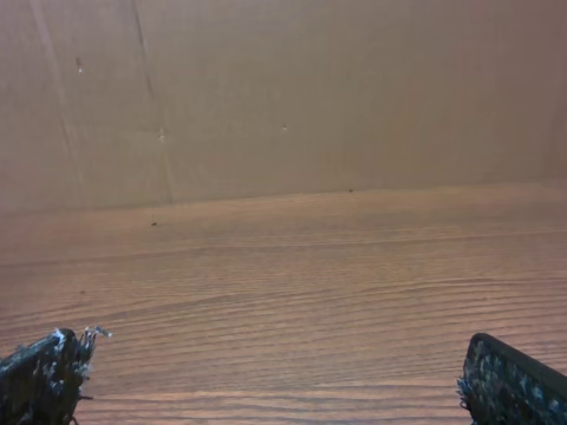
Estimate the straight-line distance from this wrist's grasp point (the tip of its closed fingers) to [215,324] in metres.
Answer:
0.295

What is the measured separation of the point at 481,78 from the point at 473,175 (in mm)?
154

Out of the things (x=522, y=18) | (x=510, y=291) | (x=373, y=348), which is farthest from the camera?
(x=522, y=18)

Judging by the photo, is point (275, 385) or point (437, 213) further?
point (437, 213)

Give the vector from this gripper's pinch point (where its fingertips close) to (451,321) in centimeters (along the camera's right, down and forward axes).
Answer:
(15.6, 6.6, 25.8)

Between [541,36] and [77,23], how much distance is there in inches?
25.87

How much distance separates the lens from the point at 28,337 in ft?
1.218

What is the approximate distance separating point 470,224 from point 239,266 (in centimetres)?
31.0

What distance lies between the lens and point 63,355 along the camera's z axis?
0.082 metres

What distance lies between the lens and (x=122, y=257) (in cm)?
49.5

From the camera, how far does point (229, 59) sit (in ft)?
1.814

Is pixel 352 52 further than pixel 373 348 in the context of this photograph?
Yes

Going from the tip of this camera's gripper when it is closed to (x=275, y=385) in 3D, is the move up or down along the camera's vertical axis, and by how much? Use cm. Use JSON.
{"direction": "down", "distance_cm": 10.3}

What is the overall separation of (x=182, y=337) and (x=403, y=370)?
19.8 cm

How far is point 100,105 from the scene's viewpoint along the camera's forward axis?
1.897ft

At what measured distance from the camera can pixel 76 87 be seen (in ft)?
1.857

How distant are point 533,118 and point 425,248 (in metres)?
0.315

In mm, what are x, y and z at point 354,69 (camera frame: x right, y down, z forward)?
(105, -210, 560)

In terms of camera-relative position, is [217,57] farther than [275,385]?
Yes

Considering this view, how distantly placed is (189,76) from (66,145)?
9.09 inches

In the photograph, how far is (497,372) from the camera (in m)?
0.081

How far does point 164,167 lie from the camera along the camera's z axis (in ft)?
2.036

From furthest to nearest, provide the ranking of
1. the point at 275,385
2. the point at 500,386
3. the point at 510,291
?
1. the point at 510,291
2. the point at 275,385
3. the point at 500,386

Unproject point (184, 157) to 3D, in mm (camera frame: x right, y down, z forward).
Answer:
(-158, -88, 614)

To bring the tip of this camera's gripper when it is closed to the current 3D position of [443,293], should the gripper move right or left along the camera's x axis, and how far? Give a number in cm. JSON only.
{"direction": "right", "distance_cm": 16.4}

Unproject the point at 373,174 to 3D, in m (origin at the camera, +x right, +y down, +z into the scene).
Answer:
(0.148, -0.063, 0.630)

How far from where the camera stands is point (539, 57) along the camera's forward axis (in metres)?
0.555
